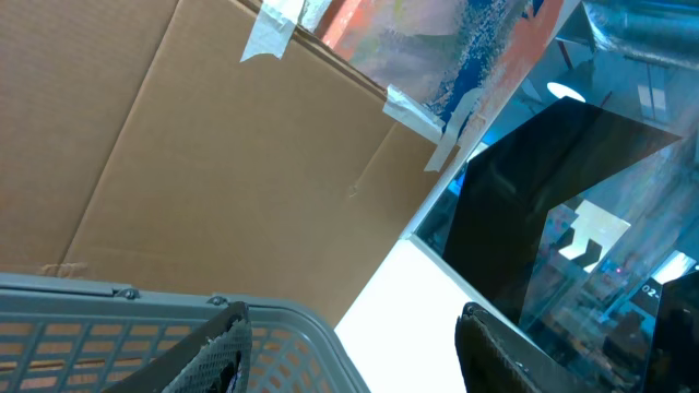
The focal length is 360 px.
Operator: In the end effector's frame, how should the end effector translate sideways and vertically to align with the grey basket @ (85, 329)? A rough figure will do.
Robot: 27 cm to the left, then 20 cm down
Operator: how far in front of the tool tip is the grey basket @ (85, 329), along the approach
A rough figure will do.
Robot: About 19 cm
